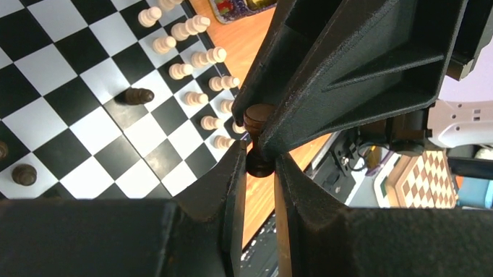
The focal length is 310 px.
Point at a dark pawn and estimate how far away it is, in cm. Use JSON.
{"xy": [24, 172], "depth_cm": 23.3}
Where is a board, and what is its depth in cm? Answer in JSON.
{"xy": [50, 41], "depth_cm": 25.4}
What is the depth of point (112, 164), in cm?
28.4
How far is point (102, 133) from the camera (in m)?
0.279
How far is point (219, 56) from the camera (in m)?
0.311
